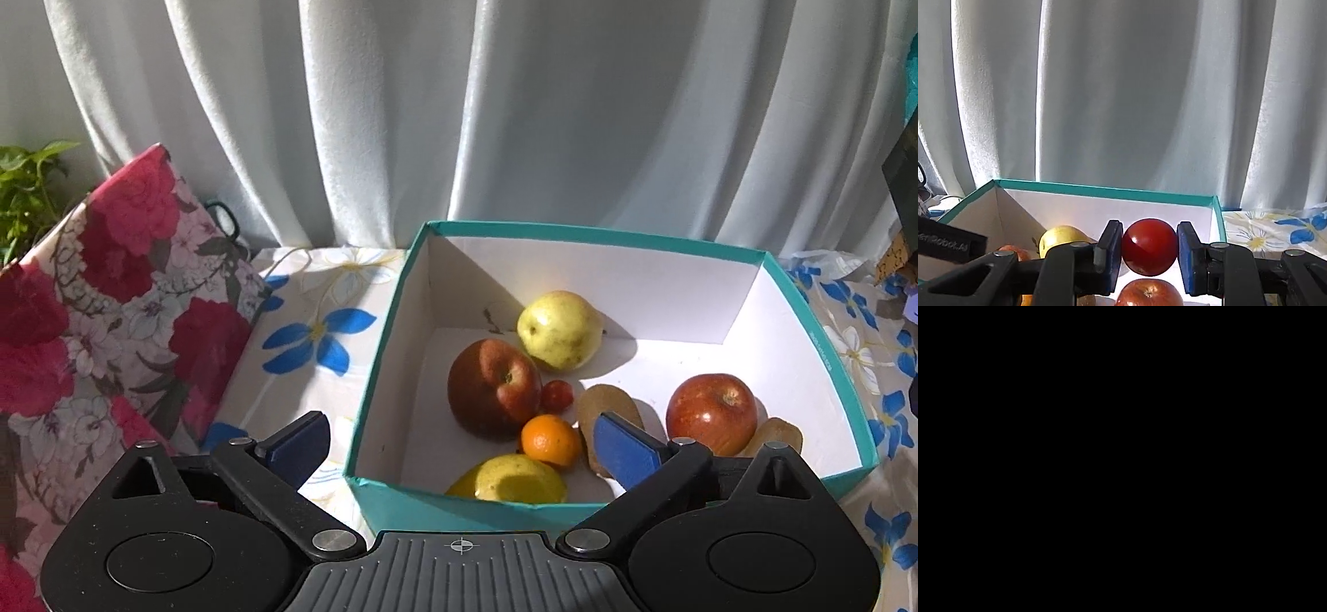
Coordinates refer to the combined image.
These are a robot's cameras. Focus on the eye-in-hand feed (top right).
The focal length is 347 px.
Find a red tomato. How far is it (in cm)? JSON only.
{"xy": [1149, 245], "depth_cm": 12.9}
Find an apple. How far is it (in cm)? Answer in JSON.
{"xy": [1146, 301], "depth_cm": 29.4}
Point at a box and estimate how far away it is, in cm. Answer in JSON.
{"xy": [1219, 220], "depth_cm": 34.2}
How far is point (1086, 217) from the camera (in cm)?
41.4
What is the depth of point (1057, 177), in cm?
54.4
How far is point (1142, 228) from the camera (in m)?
0.133
